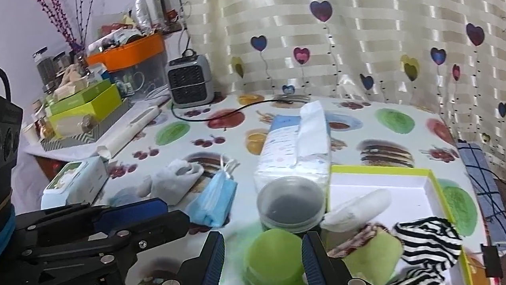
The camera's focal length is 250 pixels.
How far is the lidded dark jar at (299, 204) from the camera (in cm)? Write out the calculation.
Physical size ≈ 6.7 cm
Edges: (256, 204), (324, 204)
Size in pixels = 324 - 256 = 68 px
Depth = focal length · physical size / size in pixels = 250 · 6.7 / 68 = 24.6 cm
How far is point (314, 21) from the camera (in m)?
0.564
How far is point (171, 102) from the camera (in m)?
0.672
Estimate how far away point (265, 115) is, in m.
0.518
